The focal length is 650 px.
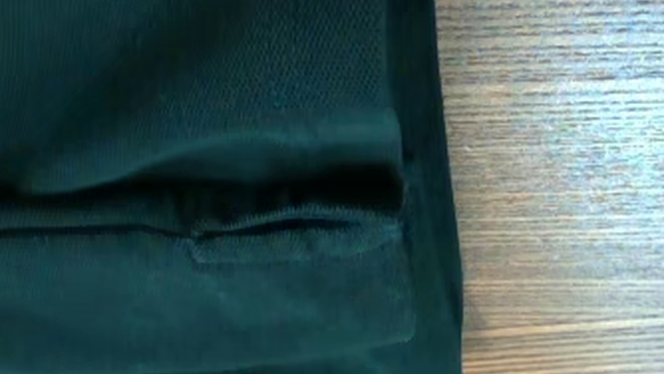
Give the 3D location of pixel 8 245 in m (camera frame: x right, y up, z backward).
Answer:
(-0.083, -0.015, -0.167)

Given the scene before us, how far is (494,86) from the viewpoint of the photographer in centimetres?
15.4

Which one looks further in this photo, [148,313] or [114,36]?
[148,313]

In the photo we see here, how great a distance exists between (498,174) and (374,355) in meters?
0.07

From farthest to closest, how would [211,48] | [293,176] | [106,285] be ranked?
1. [106,285]
2. [293,176]
3. [211,48]

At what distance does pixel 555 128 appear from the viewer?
16.2 centimetres

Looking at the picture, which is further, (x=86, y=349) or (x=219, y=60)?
(x=86, y=349)

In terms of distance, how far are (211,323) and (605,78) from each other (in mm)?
125

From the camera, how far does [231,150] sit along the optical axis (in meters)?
0.15

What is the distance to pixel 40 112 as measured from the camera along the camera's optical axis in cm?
14.7

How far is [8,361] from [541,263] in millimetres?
164

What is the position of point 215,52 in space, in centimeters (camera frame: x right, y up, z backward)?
(-2.4, 2.8, -13.3)

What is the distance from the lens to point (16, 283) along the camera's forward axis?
175 millimetres

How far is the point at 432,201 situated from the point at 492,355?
80 millimetres

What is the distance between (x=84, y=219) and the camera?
162 millimetres

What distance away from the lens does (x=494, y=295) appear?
0.20 meters

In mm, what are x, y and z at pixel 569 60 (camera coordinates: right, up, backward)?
(56, 30, -150)

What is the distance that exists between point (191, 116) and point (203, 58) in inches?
0.51

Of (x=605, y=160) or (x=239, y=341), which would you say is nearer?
(x=605, y=160)

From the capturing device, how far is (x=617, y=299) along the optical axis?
20.6 cm

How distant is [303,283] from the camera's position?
0.578 ft

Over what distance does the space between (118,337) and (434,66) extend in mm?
120

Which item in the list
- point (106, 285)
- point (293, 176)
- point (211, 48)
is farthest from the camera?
point (106, 285)
